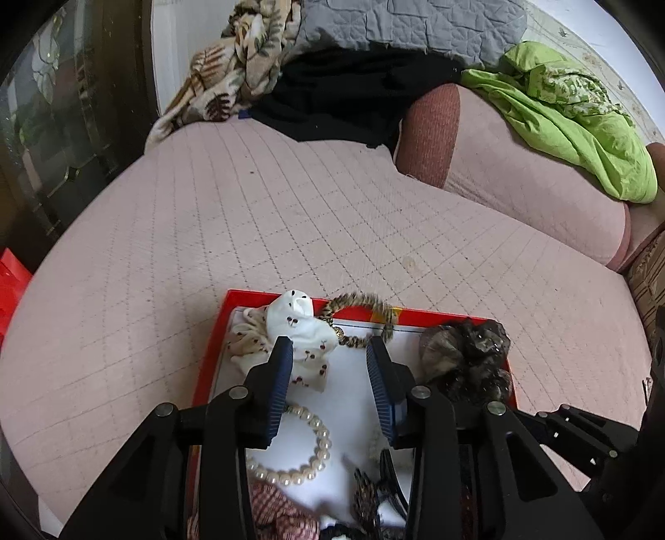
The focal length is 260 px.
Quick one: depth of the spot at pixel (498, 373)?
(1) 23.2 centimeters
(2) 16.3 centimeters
2
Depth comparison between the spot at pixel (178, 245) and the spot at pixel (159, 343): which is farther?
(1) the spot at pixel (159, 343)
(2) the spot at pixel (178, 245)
2
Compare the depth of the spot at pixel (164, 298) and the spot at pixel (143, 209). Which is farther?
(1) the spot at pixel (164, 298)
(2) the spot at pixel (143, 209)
2
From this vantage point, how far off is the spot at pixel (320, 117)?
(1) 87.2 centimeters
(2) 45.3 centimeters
2
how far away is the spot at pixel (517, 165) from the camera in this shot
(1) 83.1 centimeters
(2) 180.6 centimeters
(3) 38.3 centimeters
3
